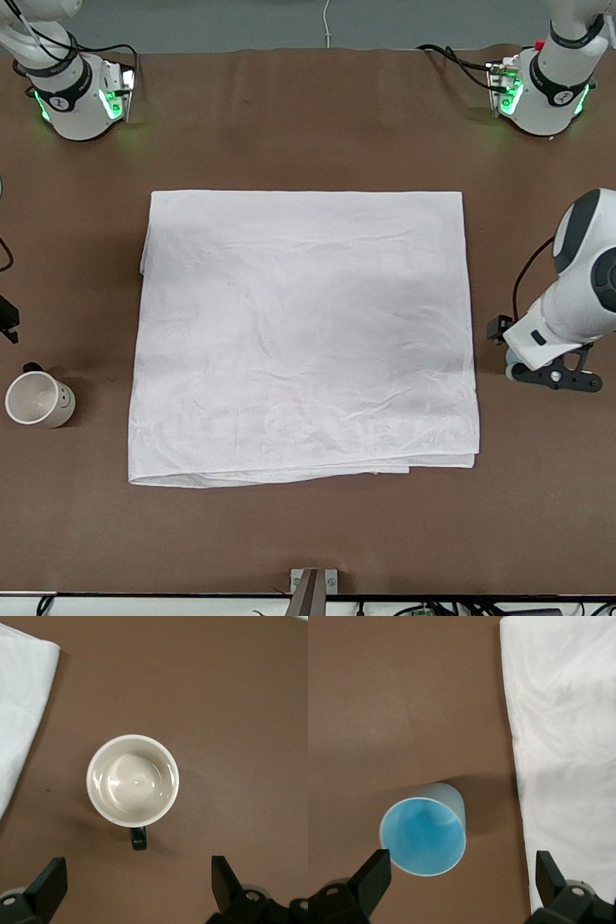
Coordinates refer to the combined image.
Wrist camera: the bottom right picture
- please estimate depth for the blue cup at (423,835)
- 28.0 cm
- Do you think point (432,813) or point (560,739) is closer to the camera?
- point (560,739)
- Checking: how far is point (563,776) from my camera right now?
- 26.7 cm
- How far away from the viewer does point (377,656) sit?
- 26.8 cm
